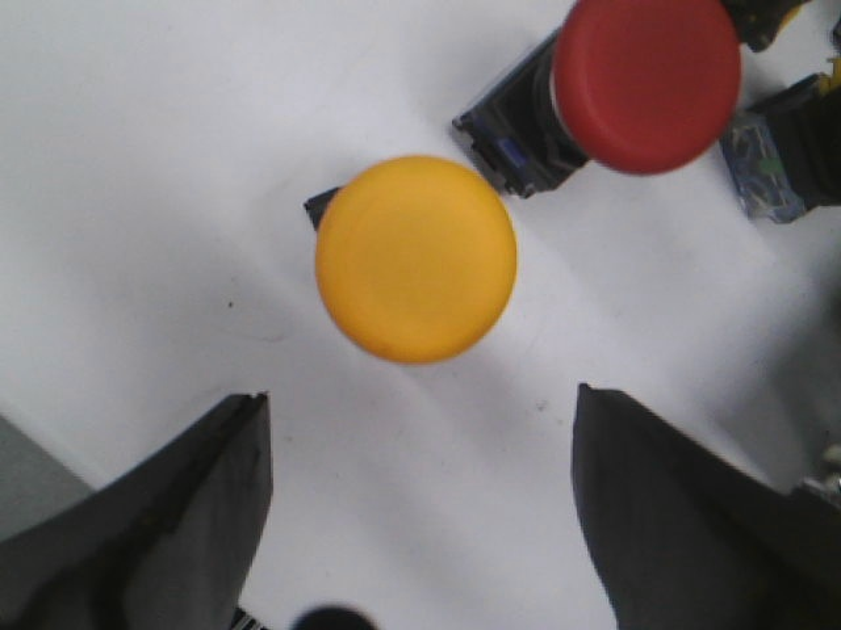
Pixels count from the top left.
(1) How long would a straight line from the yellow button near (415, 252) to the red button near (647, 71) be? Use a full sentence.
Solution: Between the yellow button near (415, 252) and the red button near (647, 71), the distance is 5.6 centimetres.
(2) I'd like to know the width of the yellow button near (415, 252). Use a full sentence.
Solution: The true width of the yellow button near (415, 252) is 3.8 centimetres.
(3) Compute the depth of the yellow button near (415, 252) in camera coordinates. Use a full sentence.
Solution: The yellow button near (415, 252) has a depth from the camera of 11.8 centimetres.
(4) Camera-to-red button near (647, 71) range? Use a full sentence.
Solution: From the viewpoint of this photo, the red button near (647, 71) is 12.3 centimetres away.
